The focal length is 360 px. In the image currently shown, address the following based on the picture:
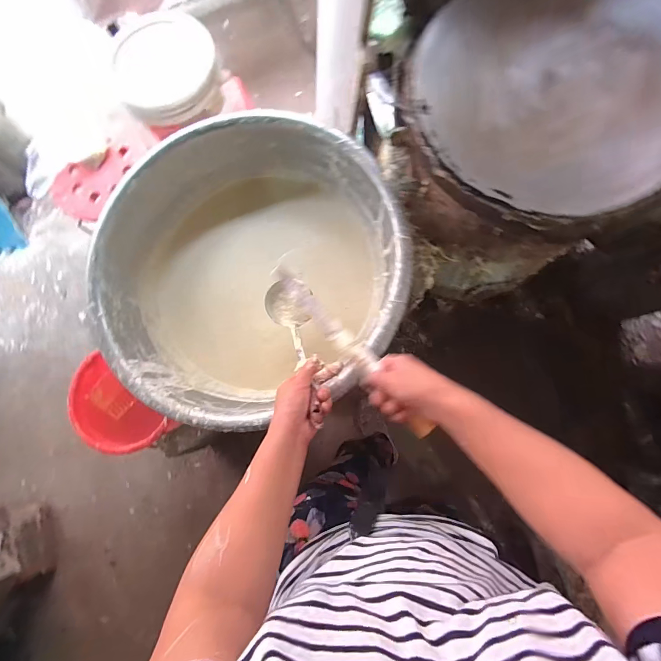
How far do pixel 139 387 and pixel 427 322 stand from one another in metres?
0.915

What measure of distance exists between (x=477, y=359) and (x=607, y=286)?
48.1cm

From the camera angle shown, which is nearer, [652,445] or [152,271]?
[152,271]

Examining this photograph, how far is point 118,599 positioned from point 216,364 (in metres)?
1.090

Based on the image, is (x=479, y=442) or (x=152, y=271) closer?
(x=479, y=442)

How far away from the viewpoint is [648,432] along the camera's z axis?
1.156 meters

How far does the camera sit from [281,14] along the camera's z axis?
5.216ft

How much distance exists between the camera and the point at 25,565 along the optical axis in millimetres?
1181

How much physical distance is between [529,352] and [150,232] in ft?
4.102

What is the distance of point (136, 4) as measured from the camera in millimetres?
1284

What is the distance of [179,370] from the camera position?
2.437 ft

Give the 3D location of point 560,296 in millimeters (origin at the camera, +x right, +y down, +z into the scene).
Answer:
(805, -117, 1269)

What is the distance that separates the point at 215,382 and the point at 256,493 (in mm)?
390

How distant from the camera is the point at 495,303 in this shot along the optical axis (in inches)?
50.59

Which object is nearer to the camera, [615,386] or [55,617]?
[615,386]

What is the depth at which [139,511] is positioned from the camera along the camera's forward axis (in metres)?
1.292

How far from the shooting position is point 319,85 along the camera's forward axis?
137.0 centimetres

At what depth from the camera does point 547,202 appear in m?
0.456

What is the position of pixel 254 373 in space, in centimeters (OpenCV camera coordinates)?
(-16.4, 9.4, 78.4)

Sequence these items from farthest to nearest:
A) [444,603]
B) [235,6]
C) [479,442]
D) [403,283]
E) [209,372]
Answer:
1. [235,6]
2. [209,372]
3. [403,283]
4. [479,442]
5. [444,603]

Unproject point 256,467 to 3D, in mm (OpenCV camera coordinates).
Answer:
(-88, 163, 431)

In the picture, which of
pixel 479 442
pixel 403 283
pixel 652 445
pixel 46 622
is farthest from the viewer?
pixel 46 622

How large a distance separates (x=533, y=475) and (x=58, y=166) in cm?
146.9
